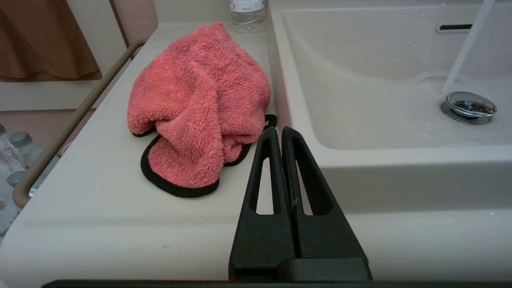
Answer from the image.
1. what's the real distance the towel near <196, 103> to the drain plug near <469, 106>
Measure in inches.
16.6 inches
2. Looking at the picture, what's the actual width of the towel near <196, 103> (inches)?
5.6 inches
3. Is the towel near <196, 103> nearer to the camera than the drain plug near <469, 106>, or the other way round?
The towel
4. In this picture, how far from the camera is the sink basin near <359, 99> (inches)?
16.7 inches
